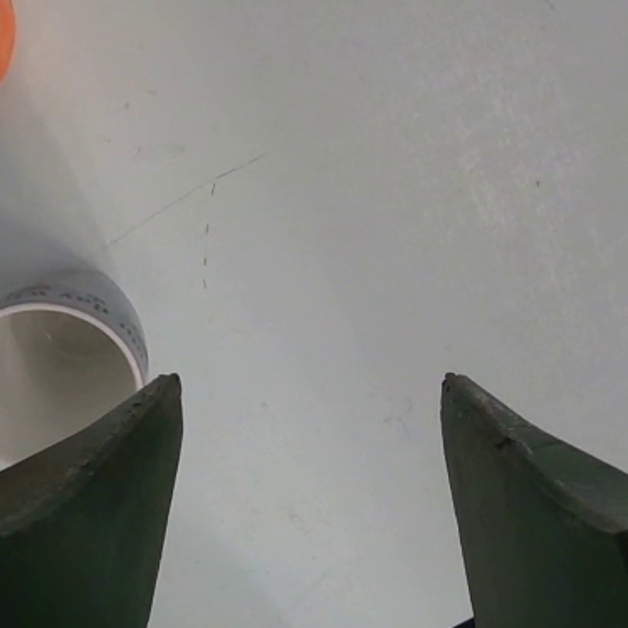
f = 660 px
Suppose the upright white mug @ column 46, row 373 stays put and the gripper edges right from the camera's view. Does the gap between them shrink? no
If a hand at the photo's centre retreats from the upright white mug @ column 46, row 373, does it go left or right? right
